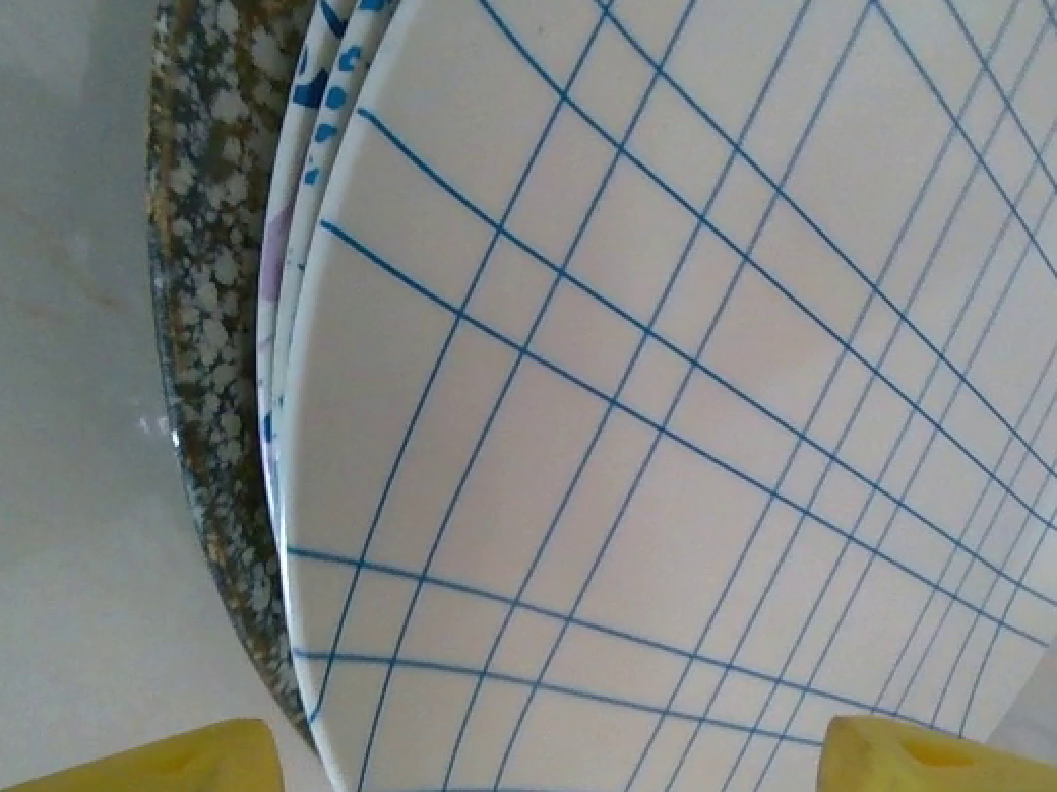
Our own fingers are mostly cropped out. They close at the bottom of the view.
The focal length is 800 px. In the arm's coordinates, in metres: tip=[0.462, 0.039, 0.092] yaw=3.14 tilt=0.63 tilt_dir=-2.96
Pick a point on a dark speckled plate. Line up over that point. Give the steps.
Dark speckled plate: pixel (230, 31)
Going straight down, the gripper lands at: (420, 640)
Error right in the image ≈ -0.016 m
Error up in the image ≈ 0.080 m
Image right, in the arm's axes = (cos(yaw), sin(yaw)) = (cos(3.14), sin(3.14)) = (-1.000, 0.002)
Image up, in the arm's axes = (-sin(yaw), cos(yaw)) = (-0.002, -1.000)
Move = error right × image right + error up × image up = -0.016 × (-1.000, 0.002) + 0.080 × (-0.002, -1.000) = (0.016, -0.080) m
Goal = tip + move = (0.462, 0.039) + (0.016, -0.080) = (0.478, -0.041) m
Length of the move = √(0.016² + (-0.080)²) = 0.082 m
Lined up to begin with (within 0.02 m)? 0.082 ≥ 0.02, so no
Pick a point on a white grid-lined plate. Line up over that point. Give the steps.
White grid-lined plate: pixel (734, 346)
Going straight down, the gripper lands at: (420, 640)
Error right in the image ≈ 0.066 m
Error up in the image ≈ 0.036 m
Image right, in the arm's axes = (cos(yaw), sin(yaw)) = (cos(3.14), sin(3.14)) = (-1.000, 0.002)
Image up, in the arm's axes = (-sin(yaw), cos(yaw)) = (-0.002, -1.000)
Move = error right × image right + error up × image up = 0.066 × (-1.000, 0.002) + 0.036 × (-0.002, -1.000) = (-0.066, -0.036) m
Goal = tip + move = (0.462, 0.039) + (-0.066, -0.036) = (0.396, 0.003) m
Length of the move = √((-0.066)² + (-0.036)²) = 0.075 m
Lined up to begin with (within 0.02 m)? 0.075 ≥ 0.02, so no
